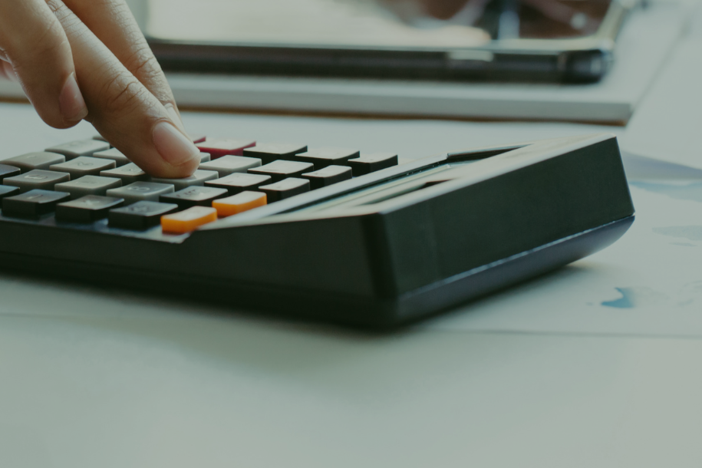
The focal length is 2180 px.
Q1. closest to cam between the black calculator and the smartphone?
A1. The black calculator.

